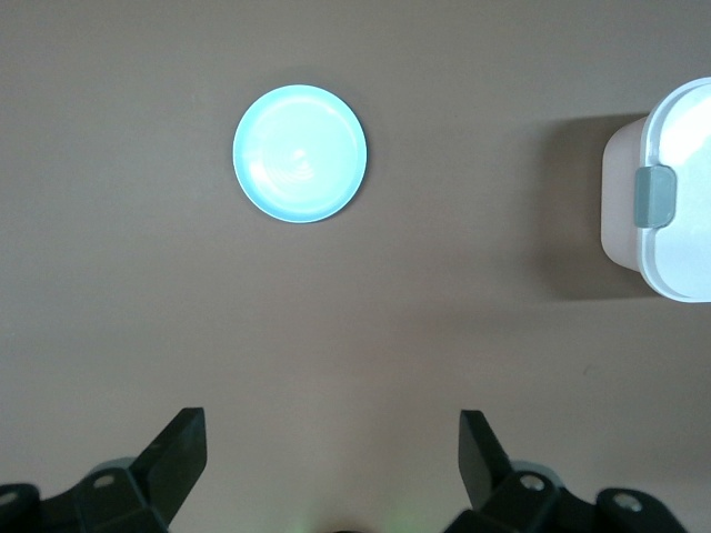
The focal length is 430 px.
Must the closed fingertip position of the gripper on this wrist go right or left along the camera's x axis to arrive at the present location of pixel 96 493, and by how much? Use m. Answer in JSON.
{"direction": "left", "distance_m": 0.051}

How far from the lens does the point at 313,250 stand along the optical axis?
24.71 inches

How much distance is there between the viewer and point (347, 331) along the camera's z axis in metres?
0.65

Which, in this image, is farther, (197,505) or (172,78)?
(197,505)

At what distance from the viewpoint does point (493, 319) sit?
0.64 metres

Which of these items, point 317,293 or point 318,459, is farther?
point 318,459

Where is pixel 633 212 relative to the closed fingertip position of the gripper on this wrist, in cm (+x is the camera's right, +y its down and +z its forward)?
(31.8, -12.8, 31.4)

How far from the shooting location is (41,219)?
0.63m

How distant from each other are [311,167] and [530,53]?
0.34 metres

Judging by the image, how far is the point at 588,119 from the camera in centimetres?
59.0

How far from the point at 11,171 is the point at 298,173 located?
419 mm

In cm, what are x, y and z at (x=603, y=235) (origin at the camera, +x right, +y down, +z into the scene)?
(34.5, -5.0, 60.3)

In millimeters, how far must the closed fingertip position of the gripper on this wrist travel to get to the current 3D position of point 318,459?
570

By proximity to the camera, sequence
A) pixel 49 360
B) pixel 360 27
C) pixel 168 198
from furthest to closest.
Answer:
pixel 49 360 → pixel 168 198 → pixel 360 27

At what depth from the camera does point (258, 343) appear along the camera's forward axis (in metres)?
0.65

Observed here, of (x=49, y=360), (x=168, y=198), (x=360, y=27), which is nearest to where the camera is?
(x=360, y=27)

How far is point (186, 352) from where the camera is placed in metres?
0.66

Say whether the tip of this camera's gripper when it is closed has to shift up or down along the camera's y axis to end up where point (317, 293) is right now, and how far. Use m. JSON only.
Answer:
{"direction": "up", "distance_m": 0.029}

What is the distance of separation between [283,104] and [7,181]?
1.386 feet

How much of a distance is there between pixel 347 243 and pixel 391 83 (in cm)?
22.9

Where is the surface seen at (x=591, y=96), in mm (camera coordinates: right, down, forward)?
(319, -240, 585)

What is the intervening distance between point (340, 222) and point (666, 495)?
0.67 metres

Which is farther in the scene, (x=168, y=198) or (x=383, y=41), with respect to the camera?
(x=168, y=198)

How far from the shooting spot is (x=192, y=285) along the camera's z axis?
0.64m

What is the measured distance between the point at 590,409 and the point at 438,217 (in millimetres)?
379

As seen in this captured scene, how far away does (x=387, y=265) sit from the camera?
629 mm

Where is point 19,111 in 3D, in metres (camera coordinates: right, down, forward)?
(-0.482, -0.227, 0.607)
